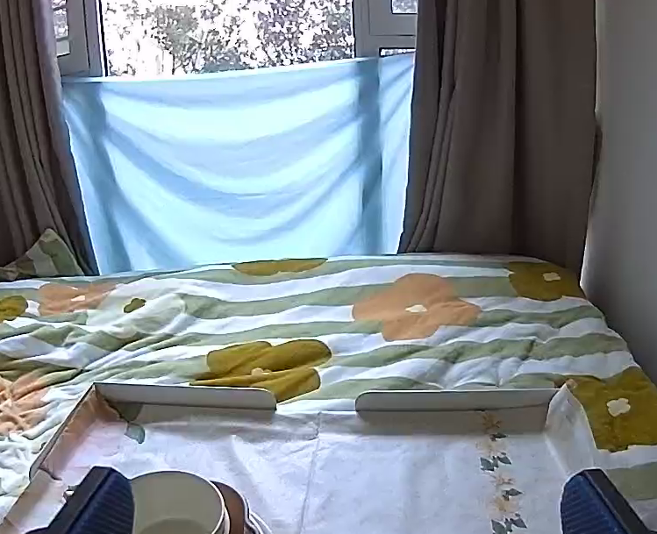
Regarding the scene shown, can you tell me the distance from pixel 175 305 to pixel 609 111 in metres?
1.331

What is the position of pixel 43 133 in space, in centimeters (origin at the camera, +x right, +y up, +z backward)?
(-100.1, 49.2, -168.0)

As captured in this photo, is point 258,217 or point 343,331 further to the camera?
point 258,217

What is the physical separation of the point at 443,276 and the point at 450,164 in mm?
367

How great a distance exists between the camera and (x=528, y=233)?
1.660 m

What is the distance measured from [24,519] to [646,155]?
147.1 cm

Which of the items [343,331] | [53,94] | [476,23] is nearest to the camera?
[343,331]

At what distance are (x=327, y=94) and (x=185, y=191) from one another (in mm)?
580

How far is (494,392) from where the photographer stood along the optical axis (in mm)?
652

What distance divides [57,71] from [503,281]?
1613 mm

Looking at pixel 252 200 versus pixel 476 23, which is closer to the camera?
pixel 476 23

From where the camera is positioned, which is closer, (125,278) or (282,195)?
(125,278)

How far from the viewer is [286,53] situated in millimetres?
1717

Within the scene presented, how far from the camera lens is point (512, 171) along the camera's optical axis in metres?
1.578

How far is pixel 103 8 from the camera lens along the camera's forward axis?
1.669 metres

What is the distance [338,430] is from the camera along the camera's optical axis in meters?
0.654

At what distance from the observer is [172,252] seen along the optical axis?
1.870 meters

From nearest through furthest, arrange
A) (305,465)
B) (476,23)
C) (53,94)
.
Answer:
1. (305,465)
2. (476,23)
3. (53,94)

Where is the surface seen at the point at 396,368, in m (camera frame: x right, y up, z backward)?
(0.140, -0.207, -1.082)

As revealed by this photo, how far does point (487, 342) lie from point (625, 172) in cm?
66.0

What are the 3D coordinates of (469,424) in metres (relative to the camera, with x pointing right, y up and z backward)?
(0.179, -0.197, -0.645)

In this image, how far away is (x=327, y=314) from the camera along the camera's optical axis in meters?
1.312

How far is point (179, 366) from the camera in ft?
3.736
